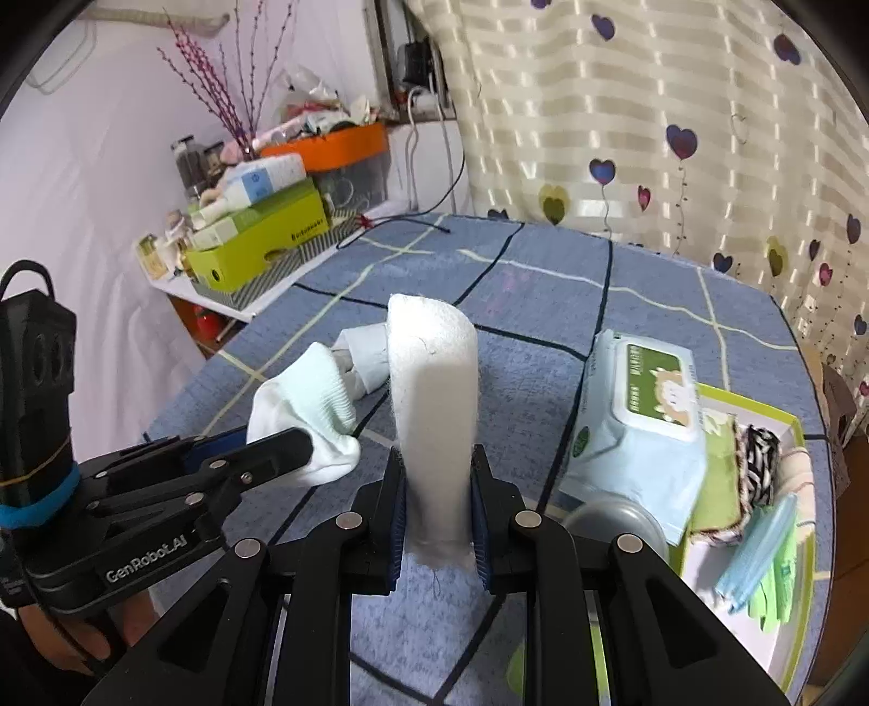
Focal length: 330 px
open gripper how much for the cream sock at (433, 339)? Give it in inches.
About 1 inch.
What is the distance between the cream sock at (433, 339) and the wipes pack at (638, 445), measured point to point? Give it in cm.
It comes to 13 centimeters.
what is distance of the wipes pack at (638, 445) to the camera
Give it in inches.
The camera is 6 inches from the wipes pack at (638, 445).
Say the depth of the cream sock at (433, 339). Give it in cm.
About 11 centimeters.
